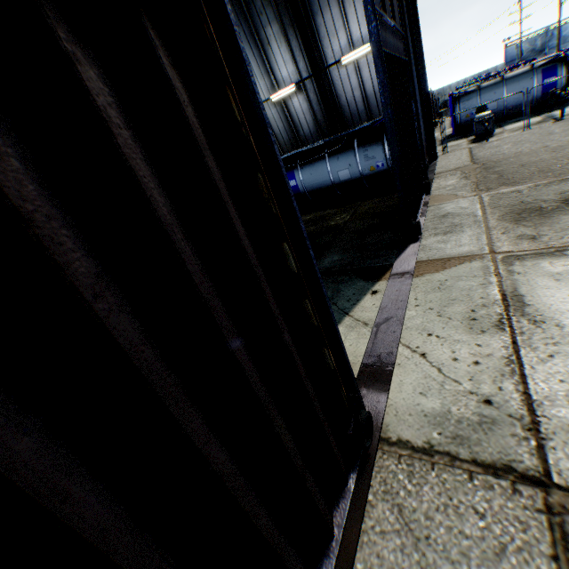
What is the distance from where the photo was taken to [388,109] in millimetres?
6402

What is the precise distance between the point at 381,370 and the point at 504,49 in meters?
74.4

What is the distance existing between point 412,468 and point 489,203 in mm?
8021

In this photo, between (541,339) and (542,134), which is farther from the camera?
(542,134)

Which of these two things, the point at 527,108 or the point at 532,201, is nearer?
the point at 532,201

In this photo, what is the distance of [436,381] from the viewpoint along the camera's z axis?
378cm

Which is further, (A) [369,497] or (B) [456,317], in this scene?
(B) [456,317]

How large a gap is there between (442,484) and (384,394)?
3.82ft

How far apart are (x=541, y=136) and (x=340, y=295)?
1297 centimetres

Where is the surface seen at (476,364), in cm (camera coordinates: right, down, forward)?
(255, 107, 379)

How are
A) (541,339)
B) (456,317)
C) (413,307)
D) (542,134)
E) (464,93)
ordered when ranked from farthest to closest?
(464,93) → (542,134) → (413,307) → (456,317) → (541,339)

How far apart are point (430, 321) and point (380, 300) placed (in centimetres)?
121

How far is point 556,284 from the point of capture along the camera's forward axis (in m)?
4.53

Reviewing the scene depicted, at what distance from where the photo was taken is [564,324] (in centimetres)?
387

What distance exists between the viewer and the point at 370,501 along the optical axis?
2.87 m

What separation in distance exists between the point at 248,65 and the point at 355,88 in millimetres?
15890

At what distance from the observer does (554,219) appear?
6207mm

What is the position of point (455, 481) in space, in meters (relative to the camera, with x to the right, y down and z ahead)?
(1.67, 1.92, 2.77)

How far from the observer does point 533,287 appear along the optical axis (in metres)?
4.65

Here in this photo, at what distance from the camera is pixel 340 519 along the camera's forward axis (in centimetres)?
274

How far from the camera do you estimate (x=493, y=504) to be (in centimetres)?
253

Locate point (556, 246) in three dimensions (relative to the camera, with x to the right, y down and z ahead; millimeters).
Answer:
(5120, -712, 5363)

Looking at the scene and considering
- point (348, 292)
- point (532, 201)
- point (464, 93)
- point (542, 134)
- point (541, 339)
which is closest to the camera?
point (541, 339)
